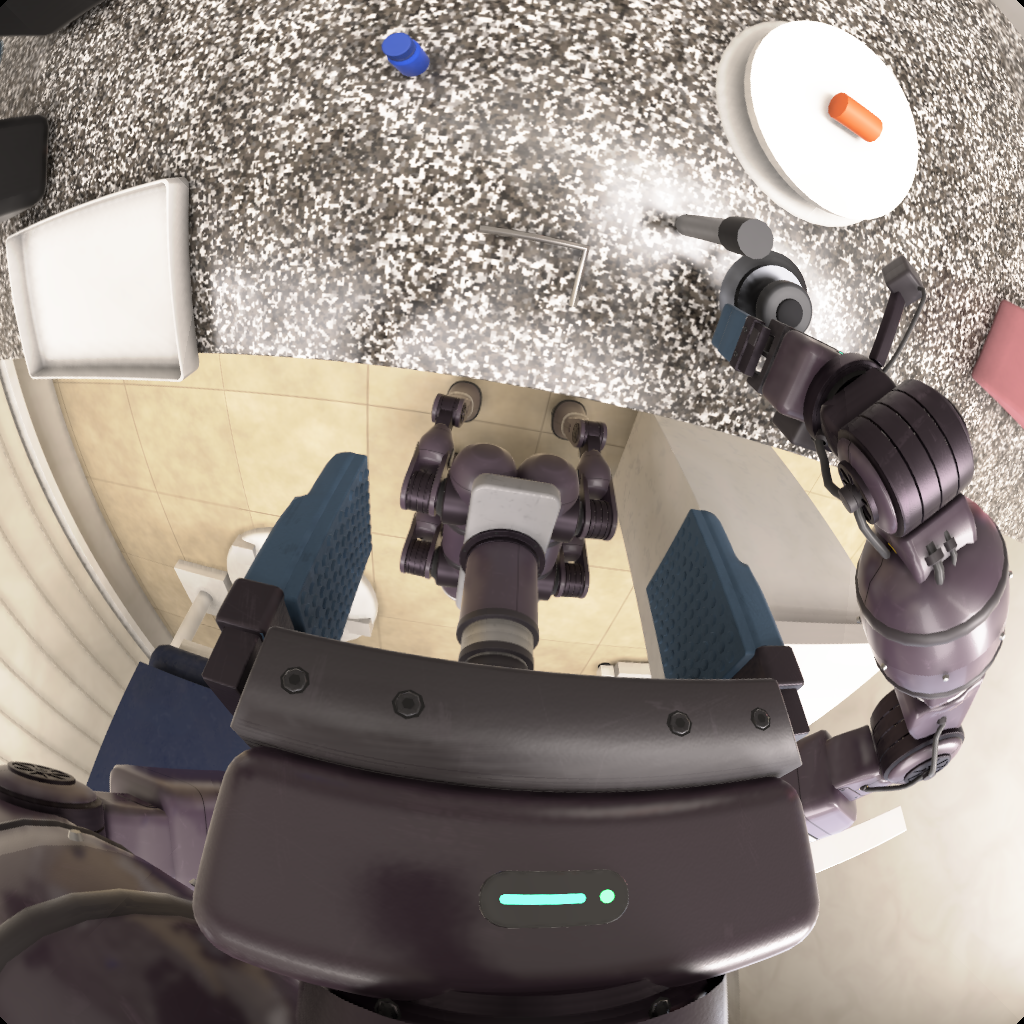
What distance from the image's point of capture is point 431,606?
2.079 metres

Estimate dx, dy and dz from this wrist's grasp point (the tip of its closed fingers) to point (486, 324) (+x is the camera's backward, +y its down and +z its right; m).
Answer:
(-0.234, -0.174, -0.027)

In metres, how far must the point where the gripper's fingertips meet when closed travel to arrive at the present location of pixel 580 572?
1.038

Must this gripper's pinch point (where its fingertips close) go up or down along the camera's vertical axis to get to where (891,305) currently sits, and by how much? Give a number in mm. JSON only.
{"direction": "up", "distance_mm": 138}

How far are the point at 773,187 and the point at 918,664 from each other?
1.279 ft

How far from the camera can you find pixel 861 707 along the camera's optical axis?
198.4cm

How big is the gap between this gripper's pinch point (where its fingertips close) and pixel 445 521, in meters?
0.854

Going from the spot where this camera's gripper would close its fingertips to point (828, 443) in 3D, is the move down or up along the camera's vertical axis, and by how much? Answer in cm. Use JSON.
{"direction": "up", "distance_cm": 4.8}

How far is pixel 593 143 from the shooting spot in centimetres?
25.6

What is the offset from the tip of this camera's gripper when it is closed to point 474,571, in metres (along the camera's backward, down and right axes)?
(-0.751, 0.117, -0.081)

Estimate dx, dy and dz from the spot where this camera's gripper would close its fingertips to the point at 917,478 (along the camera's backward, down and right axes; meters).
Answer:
(-0.013, -0.022, 0.192)

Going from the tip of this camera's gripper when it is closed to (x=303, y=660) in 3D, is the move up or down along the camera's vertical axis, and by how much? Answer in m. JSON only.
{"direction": "down", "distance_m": 0.017}

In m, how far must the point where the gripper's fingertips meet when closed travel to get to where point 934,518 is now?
0.233

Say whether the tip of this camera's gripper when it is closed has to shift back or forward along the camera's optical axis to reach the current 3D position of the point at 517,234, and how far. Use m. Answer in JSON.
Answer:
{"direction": "forward", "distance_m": 0.174}

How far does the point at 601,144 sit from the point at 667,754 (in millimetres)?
391

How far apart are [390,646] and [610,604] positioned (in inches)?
49.65

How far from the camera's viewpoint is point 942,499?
0.472 feet

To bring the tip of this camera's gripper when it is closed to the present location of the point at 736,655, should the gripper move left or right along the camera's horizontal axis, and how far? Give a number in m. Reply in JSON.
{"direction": "right", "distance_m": 0.048}

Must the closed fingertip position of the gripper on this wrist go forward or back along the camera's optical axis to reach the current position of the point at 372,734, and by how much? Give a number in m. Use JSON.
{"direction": "back", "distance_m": 0.078}

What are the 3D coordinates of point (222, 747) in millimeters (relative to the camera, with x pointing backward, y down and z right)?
(-1020, 750, -922)
